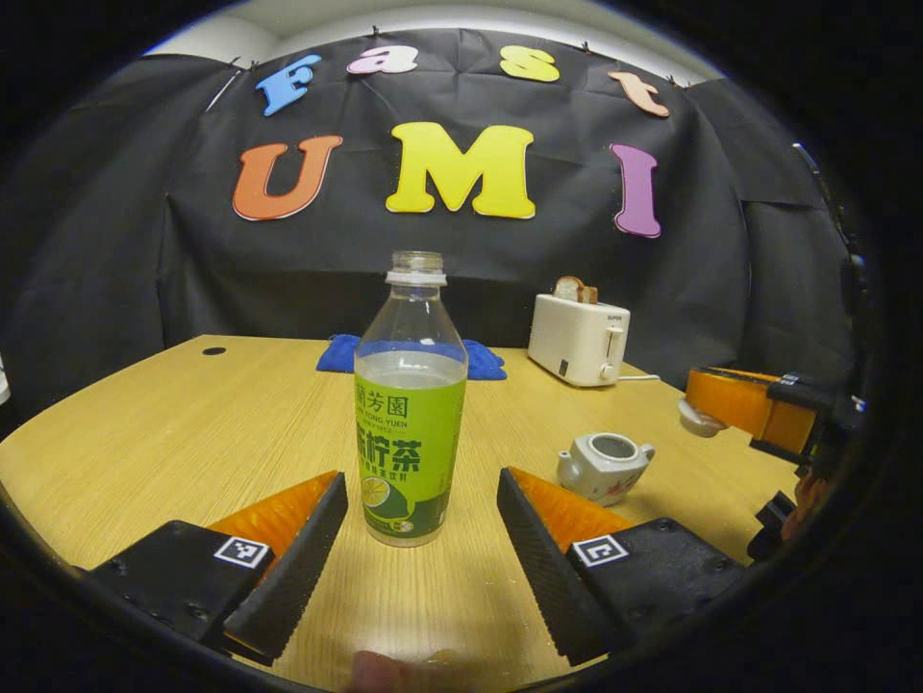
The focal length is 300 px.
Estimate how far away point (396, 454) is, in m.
0.138
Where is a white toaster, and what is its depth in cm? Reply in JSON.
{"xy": [578, 337], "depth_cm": 44.2}
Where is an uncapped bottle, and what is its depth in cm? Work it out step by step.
Location: (410, 423)
Opposite edges: (355, 399), (463, 399)
Size in the image = 463 − 355 = 108 px
Physical size ≈ 5.1 cm
Depth = focal length × physical size / size in the image = 300 × 5.1 / 108 = 14.2 cm
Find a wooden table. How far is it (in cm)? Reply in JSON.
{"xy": [190, 433], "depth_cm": 24.8}
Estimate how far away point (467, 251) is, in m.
0.620
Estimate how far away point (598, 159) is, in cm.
53.0
